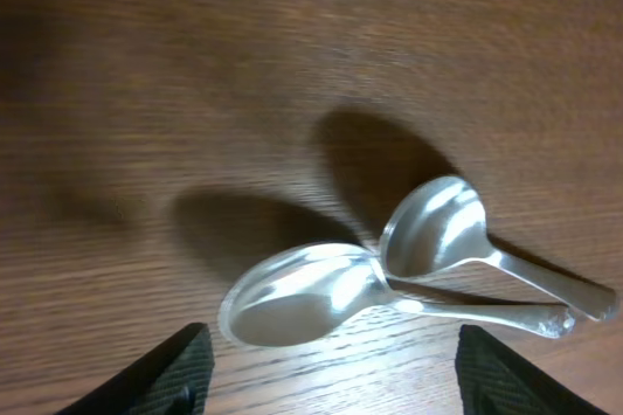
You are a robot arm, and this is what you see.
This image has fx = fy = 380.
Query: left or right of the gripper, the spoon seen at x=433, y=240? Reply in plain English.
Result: Right, judging by the image.
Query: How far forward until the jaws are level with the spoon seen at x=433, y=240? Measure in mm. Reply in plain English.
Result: About 49 mm, forward only.
